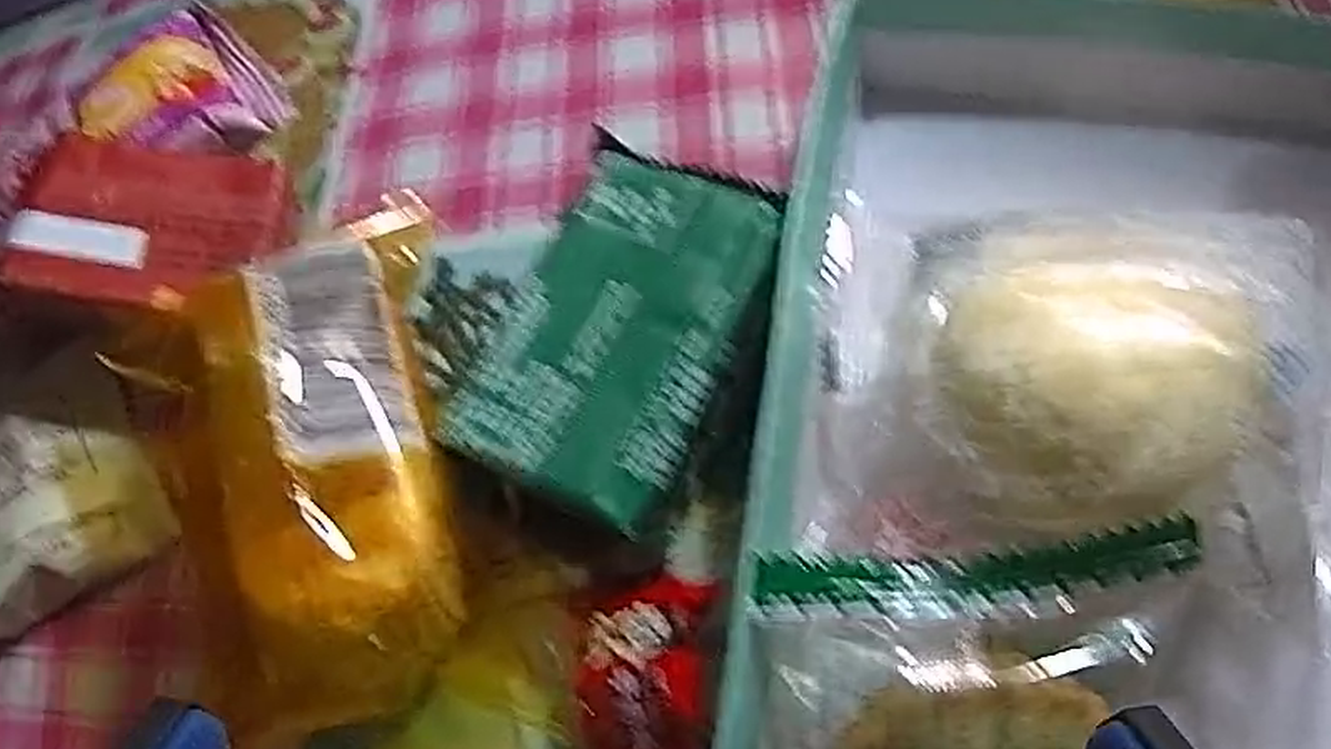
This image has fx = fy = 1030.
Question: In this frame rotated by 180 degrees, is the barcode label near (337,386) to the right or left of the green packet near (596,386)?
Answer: right

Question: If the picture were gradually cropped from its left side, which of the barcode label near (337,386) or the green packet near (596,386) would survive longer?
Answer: the green packet

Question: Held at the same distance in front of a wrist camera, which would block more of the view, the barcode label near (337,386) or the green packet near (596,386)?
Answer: the green packet

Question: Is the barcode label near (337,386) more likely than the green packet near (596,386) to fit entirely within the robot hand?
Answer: yes

